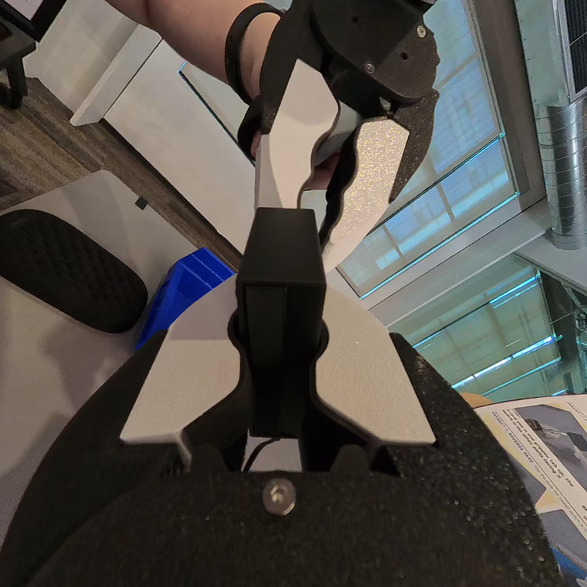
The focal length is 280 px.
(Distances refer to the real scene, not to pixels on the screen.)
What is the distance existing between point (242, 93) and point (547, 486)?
22.97 inches

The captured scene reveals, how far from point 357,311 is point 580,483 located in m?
0.50

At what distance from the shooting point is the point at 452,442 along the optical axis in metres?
0.06

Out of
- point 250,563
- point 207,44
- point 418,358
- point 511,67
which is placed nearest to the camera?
point 250,563

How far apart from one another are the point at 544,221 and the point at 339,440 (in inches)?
161.39

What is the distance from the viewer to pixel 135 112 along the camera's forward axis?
2309 mm

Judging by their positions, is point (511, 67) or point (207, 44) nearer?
point (207, 44)

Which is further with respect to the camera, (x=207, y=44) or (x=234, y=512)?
(x=207, y=44)

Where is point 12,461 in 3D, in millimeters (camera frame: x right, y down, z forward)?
(-222, 133, 204)

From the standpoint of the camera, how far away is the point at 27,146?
1457 mm

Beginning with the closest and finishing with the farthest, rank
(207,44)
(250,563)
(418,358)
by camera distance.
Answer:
1. (250,563)
2. (418,358)
3. (207,44)

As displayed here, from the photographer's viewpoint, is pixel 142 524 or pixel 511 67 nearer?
pixel 142 524

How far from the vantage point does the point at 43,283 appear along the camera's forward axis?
296 millimetres

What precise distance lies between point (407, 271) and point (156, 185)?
3005 mm

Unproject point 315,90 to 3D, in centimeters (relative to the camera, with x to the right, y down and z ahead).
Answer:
(1.0, -9.4, 13.3)

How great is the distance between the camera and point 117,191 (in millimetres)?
550

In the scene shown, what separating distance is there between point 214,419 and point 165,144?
296.8 centimetres

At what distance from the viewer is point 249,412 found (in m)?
0.08

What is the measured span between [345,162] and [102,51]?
2.75 m

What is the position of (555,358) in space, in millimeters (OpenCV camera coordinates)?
(4671, 1181, 5153)

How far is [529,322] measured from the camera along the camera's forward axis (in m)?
4.54

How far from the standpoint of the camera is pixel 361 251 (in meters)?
3.43

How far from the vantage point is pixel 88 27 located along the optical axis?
1853 mm
